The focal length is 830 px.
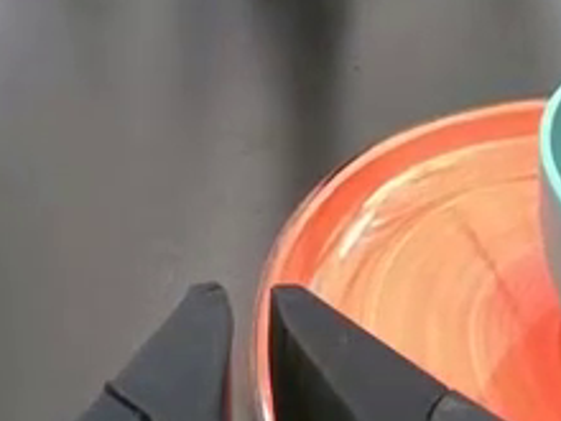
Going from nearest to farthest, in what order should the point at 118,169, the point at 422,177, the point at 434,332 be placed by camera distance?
the point at 434,332 → the point at 422,177 → the point at 118,169

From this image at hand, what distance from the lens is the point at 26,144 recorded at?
37.4 cm

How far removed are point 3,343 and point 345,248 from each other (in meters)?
0.12

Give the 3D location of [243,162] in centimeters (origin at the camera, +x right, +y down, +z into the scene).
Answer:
(-1.7, -2.1, 36.4)

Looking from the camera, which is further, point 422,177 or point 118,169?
point 118,169

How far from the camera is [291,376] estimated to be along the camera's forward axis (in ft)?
0.30

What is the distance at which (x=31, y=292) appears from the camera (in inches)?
11.89

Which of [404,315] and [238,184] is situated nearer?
[404,315]

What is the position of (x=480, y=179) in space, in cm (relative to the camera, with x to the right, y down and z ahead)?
(7.5, -1.2, 32.9)

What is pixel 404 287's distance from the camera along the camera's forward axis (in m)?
0.29

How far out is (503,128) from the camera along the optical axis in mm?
344

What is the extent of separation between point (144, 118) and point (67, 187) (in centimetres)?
5.9

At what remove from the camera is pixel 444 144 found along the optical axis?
33.5cm

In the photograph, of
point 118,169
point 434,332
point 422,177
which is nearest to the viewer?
point 434,332

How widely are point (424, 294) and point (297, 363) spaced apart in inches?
8.09

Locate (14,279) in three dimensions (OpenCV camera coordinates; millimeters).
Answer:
(-102, 26, 306)

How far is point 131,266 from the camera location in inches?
12.30

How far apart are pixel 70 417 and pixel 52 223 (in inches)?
3.81

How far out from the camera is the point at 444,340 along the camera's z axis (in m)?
0.28

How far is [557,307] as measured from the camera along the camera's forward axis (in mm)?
289

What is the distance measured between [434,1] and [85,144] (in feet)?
0.73

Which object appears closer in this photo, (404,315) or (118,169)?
(404,315)

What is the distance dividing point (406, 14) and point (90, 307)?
264mm
